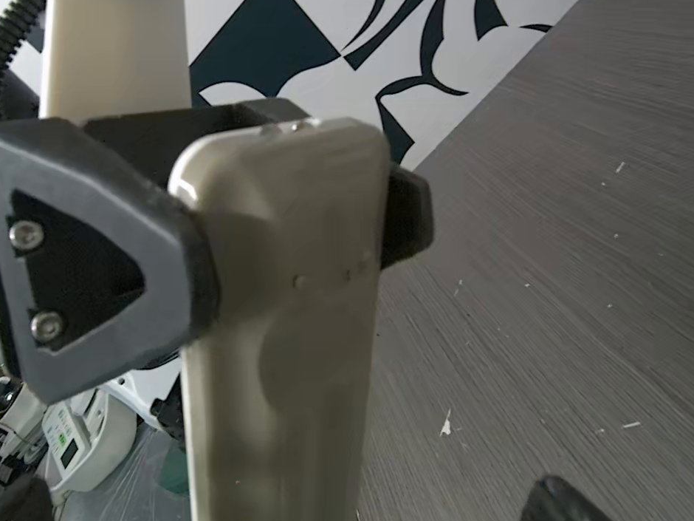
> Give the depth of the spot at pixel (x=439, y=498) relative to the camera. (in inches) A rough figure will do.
~15 in.
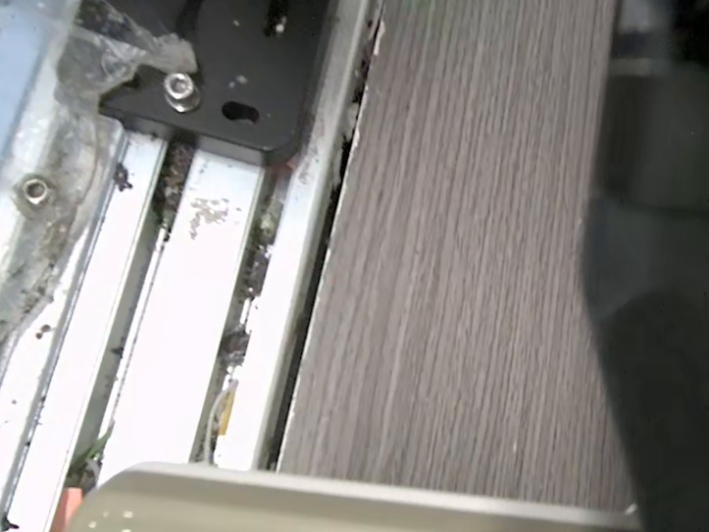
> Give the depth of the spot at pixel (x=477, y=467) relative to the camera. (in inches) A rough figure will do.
~8 in.
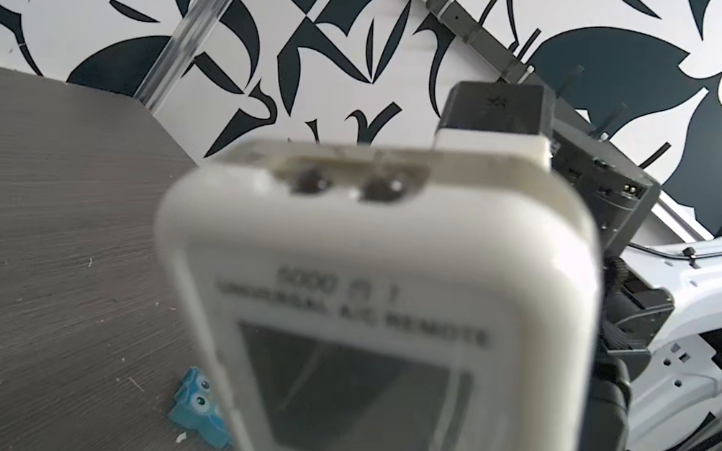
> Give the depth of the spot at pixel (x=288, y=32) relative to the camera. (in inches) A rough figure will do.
~33 in.
